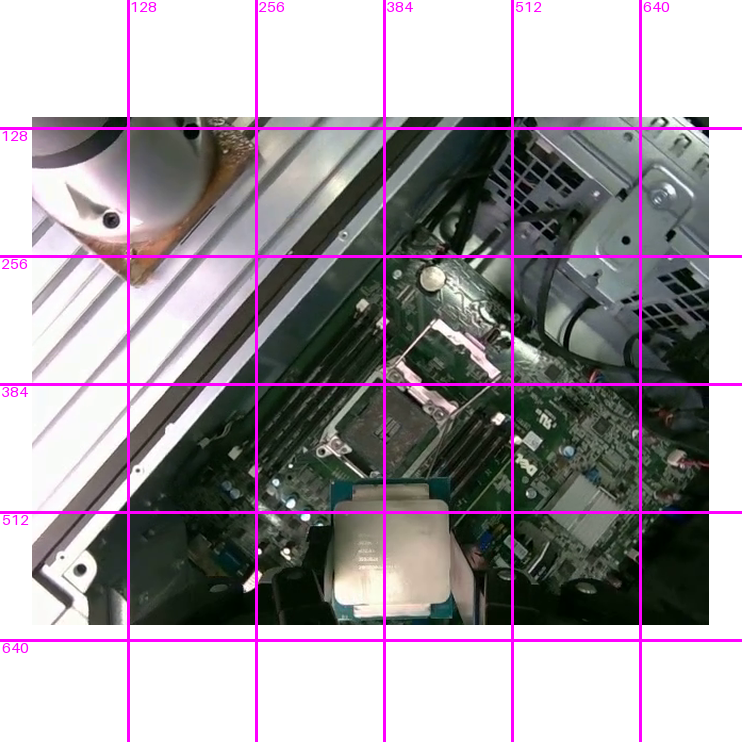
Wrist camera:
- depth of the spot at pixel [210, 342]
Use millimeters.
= 184
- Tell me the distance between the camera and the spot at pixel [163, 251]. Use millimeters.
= 349
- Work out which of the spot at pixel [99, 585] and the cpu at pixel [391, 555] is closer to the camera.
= cpu at pixel [391, 555]
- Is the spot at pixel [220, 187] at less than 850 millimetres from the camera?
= Yes
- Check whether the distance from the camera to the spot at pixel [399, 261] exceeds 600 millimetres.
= No
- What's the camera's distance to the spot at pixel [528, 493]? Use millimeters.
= 334
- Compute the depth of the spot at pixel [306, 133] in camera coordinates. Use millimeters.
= 367
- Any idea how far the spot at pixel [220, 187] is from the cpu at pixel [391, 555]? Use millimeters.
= 327
